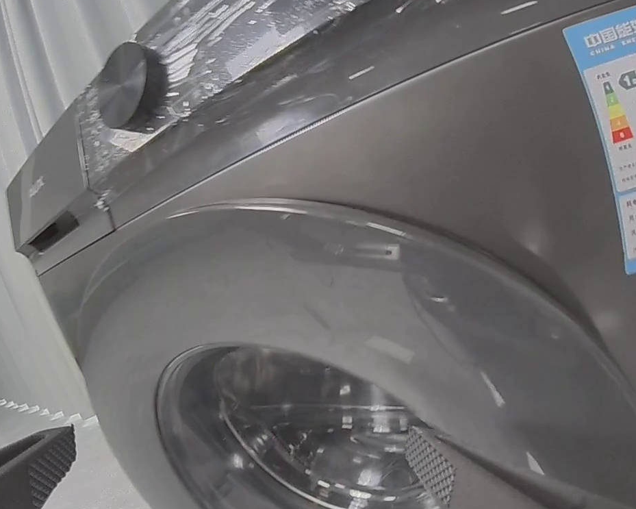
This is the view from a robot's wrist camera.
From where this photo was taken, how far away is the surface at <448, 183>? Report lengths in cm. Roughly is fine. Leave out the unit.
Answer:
16
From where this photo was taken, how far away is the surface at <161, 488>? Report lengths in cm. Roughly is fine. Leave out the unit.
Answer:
33
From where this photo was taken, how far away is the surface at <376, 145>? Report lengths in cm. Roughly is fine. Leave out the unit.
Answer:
17
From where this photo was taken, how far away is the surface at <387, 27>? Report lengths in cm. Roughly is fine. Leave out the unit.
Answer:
15
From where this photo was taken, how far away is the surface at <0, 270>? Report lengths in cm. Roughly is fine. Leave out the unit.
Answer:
137
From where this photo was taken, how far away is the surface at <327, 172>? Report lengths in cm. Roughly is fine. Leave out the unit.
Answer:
18
